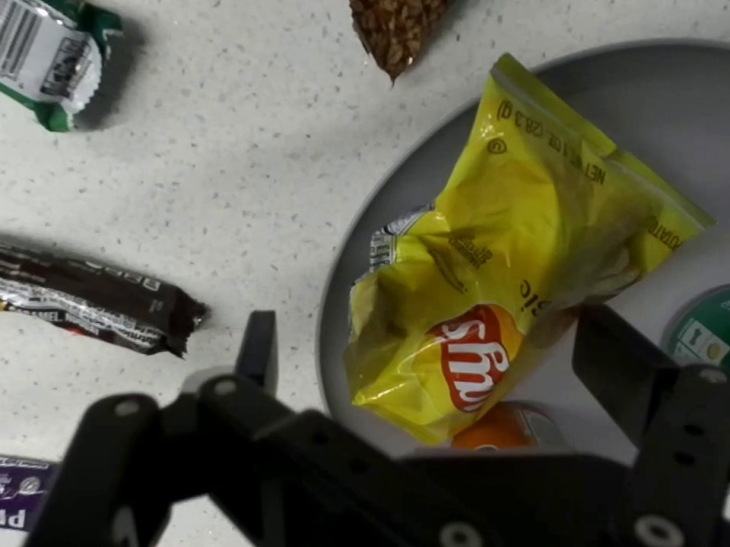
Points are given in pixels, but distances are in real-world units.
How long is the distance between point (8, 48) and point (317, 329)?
164 millimetres

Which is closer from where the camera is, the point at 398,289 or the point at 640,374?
the point at 640,374

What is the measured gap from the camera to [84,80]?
0.636ft

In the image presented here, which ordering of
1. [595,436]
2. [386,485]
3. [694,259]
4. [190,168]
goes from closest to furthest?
1. [386,485]
2. [190,168]
3. [694,259]
4. [595,436]

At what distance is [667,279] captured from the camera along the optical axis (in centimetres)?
27.2

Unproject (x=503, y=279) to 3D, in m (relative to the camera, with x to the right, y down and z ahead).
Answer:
(0.046, 0.002, 0.194)

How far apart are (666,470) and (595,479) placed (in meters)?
0.011

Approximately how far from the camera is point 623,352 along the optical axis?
0.465 feet

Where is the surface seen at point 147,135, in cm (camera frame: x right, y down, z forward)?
(-8.9, -5.6, 22.1)

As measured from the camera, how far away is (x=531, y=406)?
0.296m

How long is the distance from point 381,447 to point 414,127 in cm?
16.6

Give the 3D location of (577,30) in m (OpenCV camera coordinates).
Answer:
(0.081, -0.094, 0.222)

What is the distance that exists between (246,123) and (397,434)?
0.174m

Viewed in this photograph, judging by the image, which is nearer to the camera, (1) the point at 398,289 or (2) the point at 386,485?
(2) the point at 386,485

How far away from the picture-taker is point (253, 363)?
0.416ft

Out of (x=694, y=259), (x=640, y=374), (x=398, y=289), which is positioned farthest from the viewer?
(x=694, y=259)

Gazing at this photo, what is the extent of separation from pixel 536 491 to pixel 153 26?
20.1 cm

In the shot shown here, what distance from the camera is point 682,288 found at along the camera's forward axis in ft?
0.901

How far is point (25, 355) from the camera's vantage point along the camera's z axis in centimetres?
25.7

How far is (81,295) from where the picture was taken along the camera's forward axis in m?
0.220

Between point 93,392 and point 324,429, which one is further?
point 93,392

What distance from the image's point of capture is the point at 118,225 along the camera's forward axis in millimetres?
235

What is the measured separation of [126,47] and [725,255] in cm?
27.4
